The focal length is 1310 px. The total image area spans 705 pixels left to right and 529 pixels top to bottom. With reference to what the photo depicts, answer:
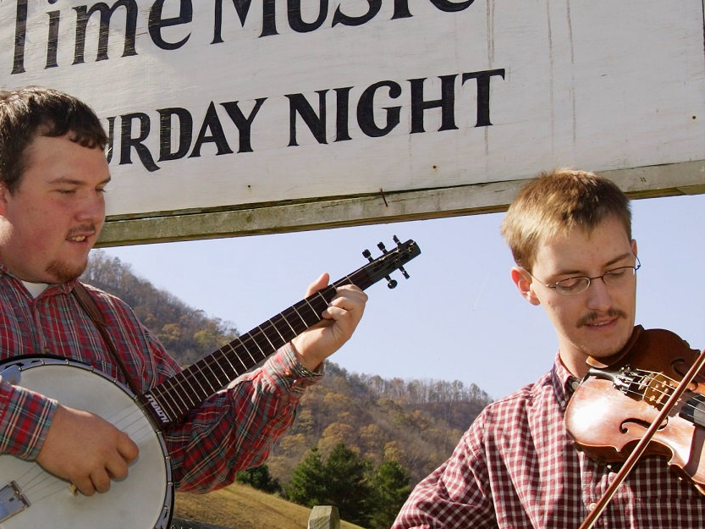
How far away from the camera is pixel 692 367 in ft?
7.60

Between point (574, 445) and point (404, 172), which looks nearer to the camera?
point (574, 445)

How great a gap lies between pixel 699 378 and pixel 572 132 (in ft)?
4.13

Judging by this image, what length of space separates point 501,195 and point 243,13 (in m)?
1.03

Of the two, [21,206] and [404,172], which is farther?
[404,172]

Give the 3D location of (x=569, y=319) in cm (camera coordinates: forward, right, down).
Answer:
(257, 40, 10)

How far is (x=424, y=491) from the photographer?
267 centimetres

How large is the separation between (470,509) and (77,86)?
2221 mm

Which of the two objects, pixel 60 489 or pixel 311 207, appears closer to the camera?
pixel 60 489

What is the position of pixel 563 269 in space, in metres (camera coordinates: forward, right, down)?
(2.58, 0.39, 0.01)

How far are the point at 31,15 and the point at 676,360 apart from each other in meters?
2.73

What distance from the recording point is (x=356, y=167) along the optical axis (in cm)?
378

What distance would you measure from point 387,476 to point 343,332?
65.7 feet

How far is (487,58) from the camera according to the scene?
12.1ft

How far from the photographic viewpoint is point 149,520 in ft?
7.83

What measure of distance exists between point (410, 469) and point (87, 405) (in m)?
21.4

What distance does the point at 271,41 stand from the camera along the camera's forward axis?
396cm

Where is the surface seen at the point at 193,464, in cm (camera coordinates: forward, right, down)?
(272, -33, 41)

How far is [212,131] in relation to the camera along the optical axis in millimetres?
3993

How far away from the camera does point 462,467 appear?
2.69 metres

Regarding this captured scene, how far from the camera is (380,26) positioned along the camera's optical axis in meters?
3.83
